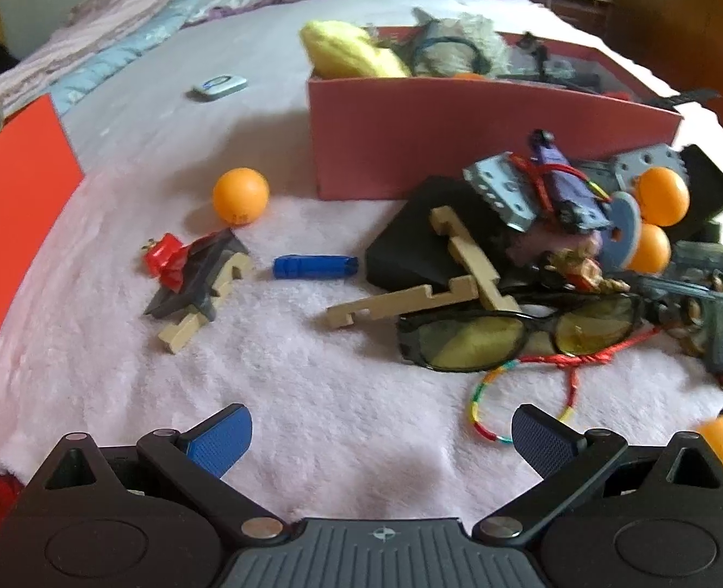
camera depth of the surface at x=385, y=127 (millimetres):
246
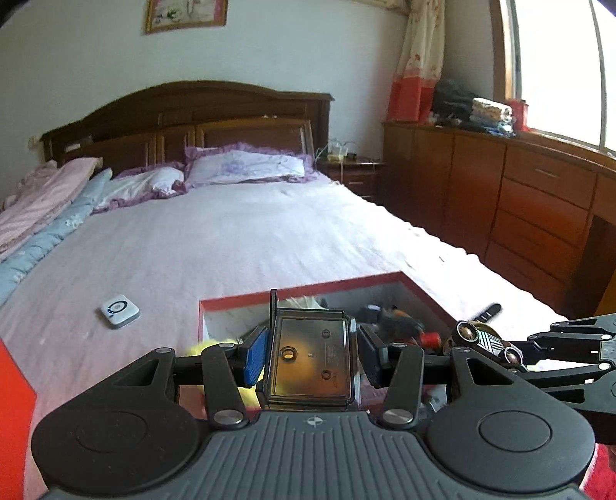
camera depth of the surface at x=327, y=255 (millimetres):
669
